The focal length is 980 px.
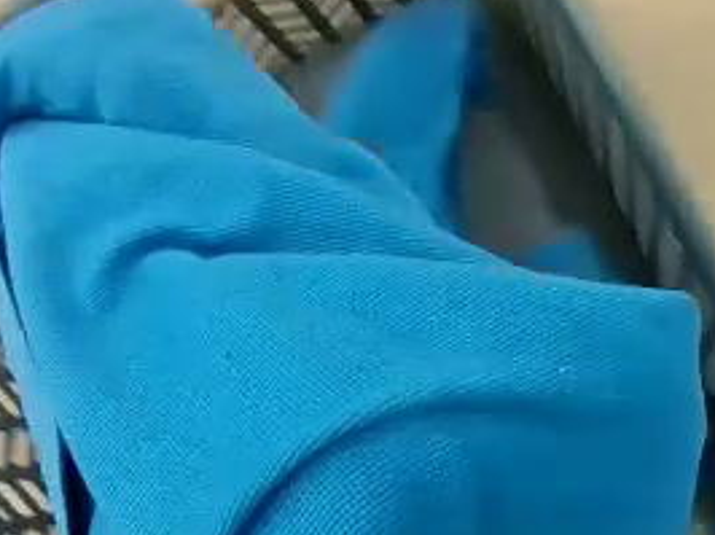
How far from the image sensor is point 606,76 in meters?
0.232

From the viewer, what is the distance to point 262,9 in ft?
1.136

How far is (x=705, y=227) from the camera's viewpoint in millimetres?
219

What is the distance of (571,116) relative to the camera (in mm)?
353

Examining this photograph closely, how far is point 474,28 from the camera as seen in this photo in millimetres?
350
